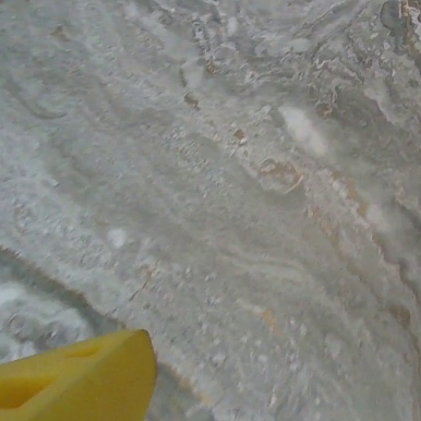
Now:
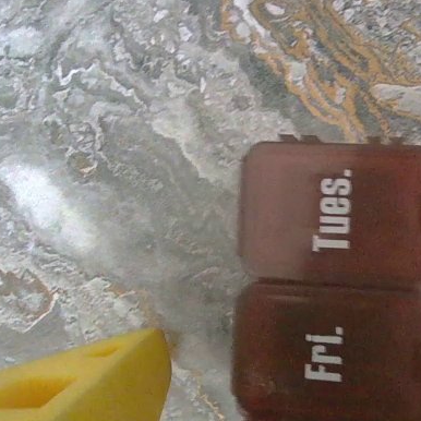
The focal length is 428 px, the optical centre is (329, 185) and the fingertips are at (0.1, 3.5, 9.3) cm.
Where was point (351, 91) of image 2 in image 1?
out of view
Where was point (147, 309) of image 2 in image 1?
[351, 188]
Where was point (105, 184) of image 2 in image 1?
[335, 120]
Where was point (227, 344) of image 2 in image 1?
[393, 210]
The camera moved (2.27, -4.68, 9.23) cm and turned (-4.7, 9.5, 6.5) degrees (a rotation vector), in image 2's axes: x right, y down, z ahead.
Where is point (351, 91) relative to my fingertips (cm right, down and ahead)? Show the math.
In image 1: out of view, so can't triangulate
Depth by eye ≈ 10.9 cm
Right of the camera = (x - centre x) × depth / focal length = (351 - 329) × 10.9 / 428 = 0.6 cm
Down from the camera = (y - centre y) × depth / focal length = (91 - 185) × 10.9 / 428 = -2.4 cm
From the fingertips = (right, down, depth) - fingertips = (0.6, -2.4, 10.9) - (0.1, 3.5, 9.3) = (0.5, -5.9, 1.6) cm
Between the fingers? no
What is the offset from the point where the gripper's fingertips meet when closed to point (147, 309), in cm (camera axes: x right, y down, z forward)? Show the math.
In image 1: (351, 188)
Lens distortion: small
With the camera's turn undone = (351, 188) rotated by (4.7, -9.5, -6.5) degrees = (278, 154)
Shift in y = 154 - 309 = -155 px
Pixels from centre = 154 - 185 = -31 px
Depth = (focal length × move down - pixels from centre × move ahead) / shift = (428 × (-4.68) - (-31) × 9.23) / (-155) = (-2003.04 - (-286.13)) / (-155) = -1716.91 / (-155) = 11.1 cm
Right of the camera = (x - centre x) × depth / focal length = (147 - 329) × 11.1 / 428 = -4.7 cm
Down from the camera = (y - centre y) × depth / focal length = (309 - 185) × 11.1 / 428 = 3.2 cm
From the fingertips = (right, down, depth) - fingertips = (-4.7, 3.2, 11.1) - (0.1, 3.5, 9.3) = (-4.8, -0.3, 1.8) cm
Between the fingers? no
